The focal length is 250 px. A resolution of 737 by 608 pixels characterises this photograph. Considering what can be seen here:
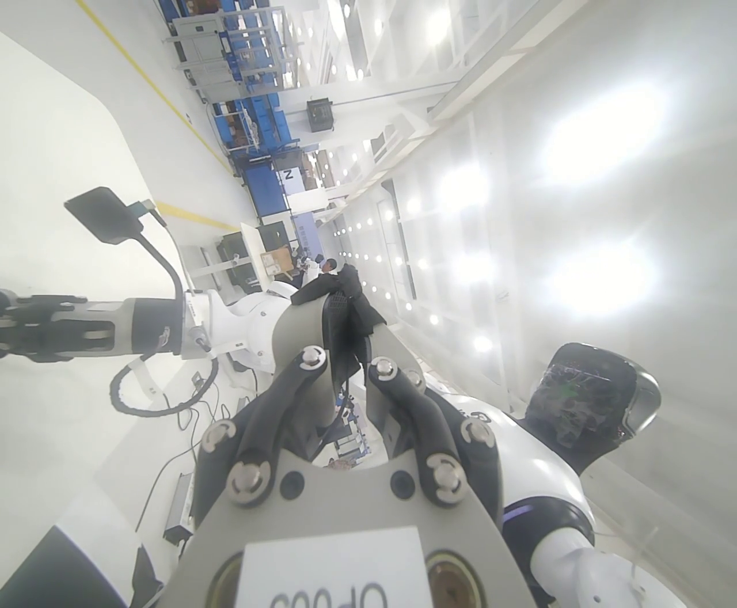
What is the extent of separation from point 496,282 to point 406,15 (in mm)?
5061

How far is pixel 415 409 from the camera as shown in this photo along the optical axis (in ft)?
0.261

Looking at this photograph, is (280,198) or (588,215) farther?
(280,198)

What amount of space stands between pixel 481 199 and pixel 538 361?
303.6 cm

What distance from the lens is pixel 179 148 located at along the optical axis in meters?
2.927

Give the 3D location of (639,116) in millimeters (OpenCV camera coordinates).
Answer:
(3029, -1978, 2727)

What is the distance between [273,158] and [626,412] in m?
6.658

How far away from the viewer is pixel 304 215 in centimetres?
654.0

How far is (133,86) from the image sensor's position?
227.7 centimetres

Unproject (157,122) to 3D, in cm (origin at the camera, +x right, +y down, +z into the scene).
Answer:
(-194.8, -177.6, 253.8)

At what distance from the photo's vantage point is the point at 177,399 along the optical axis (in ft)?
5.224

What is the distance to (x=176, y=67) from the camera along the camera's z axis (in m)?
3.709

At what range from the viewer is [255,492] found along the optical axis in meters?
0.059

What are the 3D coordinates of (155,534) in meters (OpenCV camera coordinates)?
(-0.900, 1.050, 1.162)

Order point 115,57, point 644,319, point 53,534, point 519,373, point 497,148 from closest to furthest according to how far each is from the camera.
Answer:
1. point 53,534
2. point 115,57
3. point 644,319
4. point 497,148
5. point 519,373

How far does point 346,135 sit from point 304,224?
7.275ft

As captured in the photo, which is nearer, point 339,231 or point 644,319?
point 644,319

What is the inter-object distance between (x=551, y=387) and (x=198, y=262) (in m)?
2.778

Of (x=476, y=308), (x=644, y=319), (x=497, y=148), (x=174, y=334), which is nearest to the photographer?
(x=174, y=334)

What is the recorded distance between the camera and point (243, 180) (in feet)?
18.867

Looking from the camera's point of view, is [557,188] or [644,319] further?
[557,188]

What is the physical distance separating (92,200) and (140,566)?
98.1 cm

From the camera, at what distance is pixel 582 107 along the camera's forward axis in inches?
124.00
